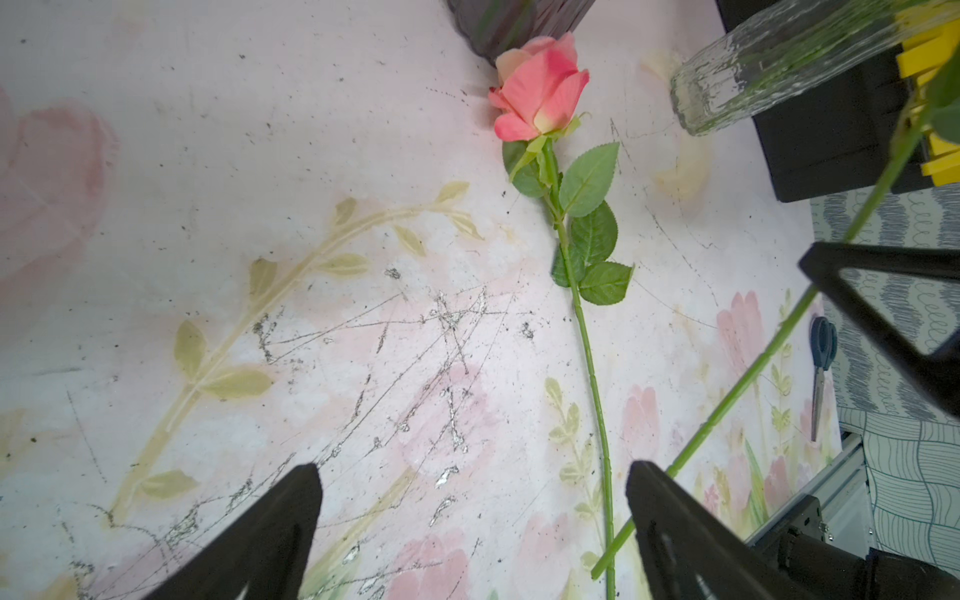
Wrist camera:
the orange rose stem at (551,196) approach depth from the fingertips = 20 centimetres
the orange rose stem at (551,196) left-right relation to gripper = right
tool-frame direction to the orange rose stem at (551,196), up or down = up
